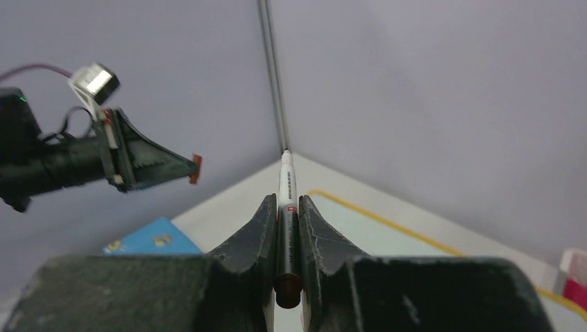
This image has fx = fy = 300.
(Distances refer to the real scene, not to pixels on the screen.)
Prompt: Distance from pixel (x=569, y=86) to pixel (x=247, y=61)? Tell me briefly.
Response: I get 0.741 metres.

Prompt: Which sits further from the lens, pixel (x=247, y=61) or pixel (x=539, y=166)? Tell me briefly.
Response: Pixel (x=247, y=61) is deeper.

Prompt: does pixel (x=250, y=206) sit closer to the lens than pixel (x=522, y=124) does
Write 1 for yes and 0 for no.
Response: 0

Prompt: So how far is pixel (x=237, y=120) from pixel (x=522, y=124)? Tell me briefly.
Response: Best guess: 0.721 metres.

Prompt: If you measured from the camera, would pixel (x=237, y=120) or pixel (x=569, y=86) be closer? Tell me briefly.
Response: The closer one is pixel (x=569, y=86).

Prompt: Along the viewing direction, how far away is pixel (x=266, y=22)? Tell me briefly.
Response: Approximately 0.882 metres.

